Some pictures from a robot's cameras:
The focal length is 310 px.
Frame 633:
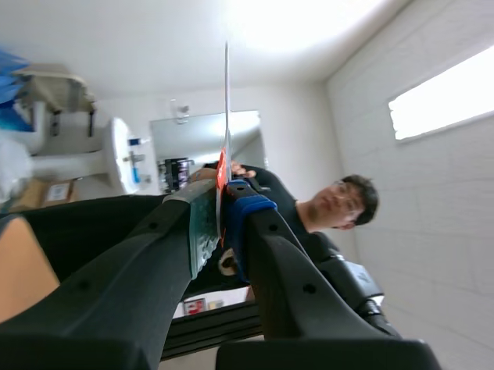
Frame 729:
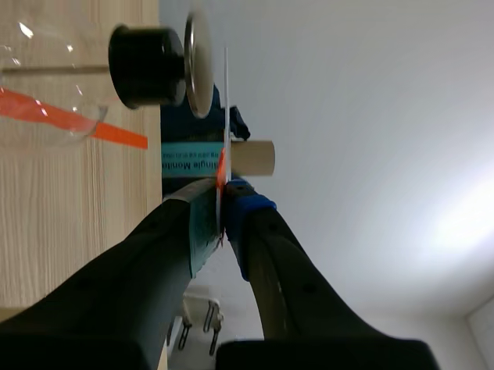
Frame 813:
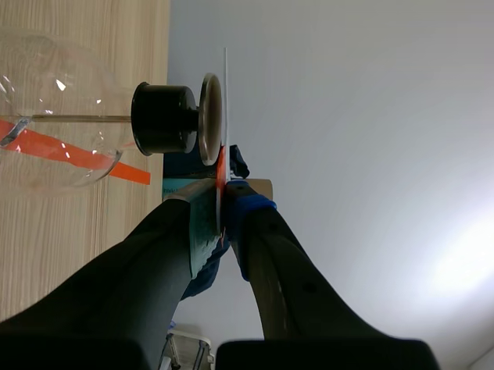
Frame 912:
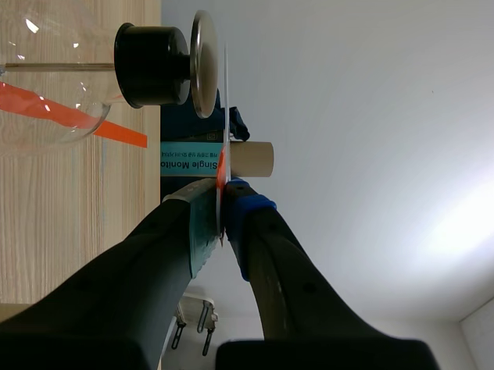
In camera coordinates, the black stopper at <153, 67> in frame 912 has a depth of 0.13m.
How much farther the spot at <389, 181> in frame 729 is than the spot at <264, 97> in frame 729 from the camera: 0.26m.
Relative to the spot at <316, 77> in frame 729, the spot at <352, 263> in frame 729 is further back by 0.87m.
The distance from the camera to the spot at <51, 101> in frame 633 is 2.17m.
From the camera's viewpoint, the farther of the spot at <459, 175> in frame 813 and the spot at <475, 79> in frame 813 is the spot at <459, 175> in frame 813.
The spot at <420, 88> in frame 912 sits 1.08m from the camera.
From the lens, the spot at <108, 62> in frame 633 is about 1.99m away.
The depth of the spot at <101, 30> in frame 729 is 0.34m.
